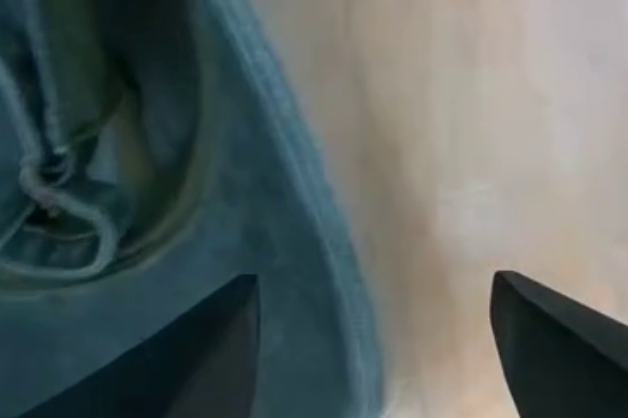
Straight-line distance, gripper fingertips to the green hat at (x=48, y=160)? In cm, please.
12.9
